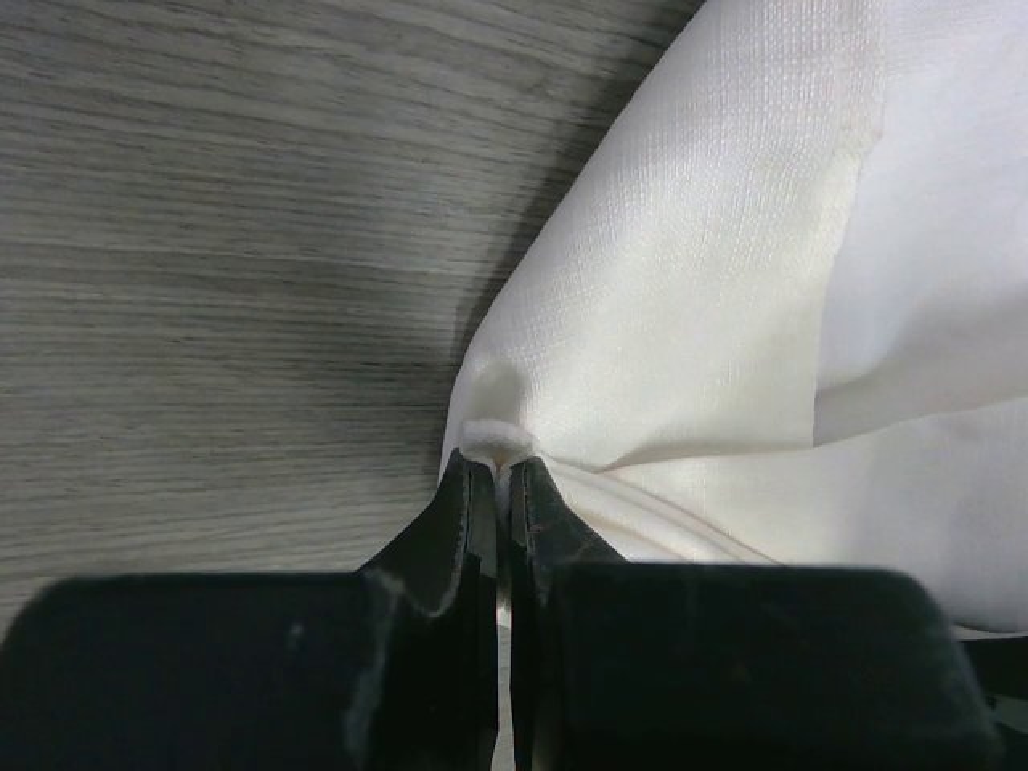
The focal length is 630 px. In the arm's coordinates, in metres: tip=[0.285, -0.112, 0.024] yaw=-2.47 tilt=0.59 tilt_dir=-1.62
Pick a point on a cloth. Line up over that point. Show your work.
Cloth: at (755, 346)
Where the gripper would land: (480, 440)
Error right in the image ~ 0.069 m
Error up in the image ~ 0.021 m
Image right, in the arm's axes = (cos(yaw), sin(yaw)) = (cos(-2.47), sin(-2.47)) = (-0.783, -0.622)
Image up, in the arm's axes = (-sin(yaw), cos(yaw)) = (0.622, -0.783)
Move = error right * image right + error up * image up = 0.069 * (-0.783, -0.622) + 0.021 * (0.622, -0.783) = (-0.041, -0.059) m
New position = tip + move = (0.285, -0.112) + (-0.041, -0.059) = (0.244, -0.171) m
Distance to move = sqrt((-0.041)**2 + (-0.059)**2) = 0.072 m
Lined up to begin with (within 0.02 m)? 0.072 >= 0.02, so no
